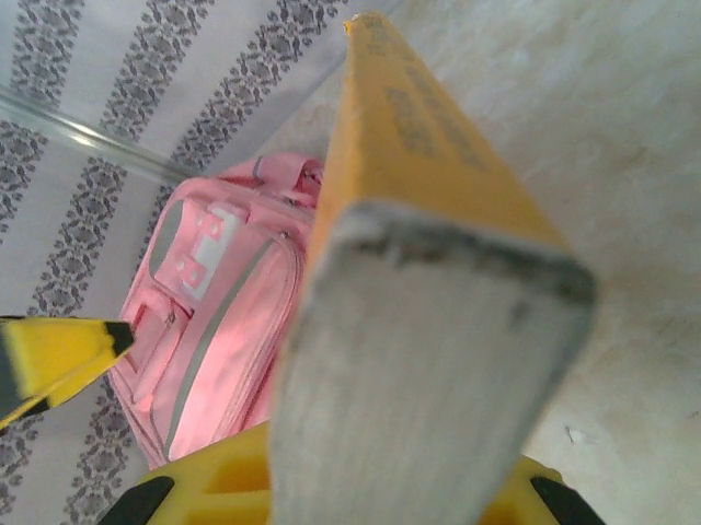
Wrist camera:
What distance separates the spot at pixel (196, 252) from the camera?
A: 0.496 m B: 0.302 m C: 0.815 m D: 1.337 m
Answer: A: 0.496 m
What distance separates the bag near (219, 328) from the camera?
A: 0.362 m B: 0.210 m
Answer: A: 0.362 m
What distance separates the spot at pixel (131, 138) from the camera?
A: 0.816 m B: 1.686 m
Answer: A: 0.816 m
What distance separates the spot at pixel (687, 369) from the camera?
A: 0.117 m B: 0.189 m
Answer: B: 0.189 m
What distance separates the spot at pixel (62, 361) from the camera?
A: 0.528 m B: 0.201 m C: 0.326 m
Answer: B: 0.201 m
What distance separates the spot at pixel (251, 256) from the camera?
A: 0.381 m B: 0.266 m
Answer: A: 0.381 m
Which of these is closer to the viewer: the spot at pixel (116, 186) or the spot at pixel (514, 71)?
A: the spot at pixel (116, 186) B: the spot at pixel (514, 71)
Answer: B: the spot at pixel (514, 71)
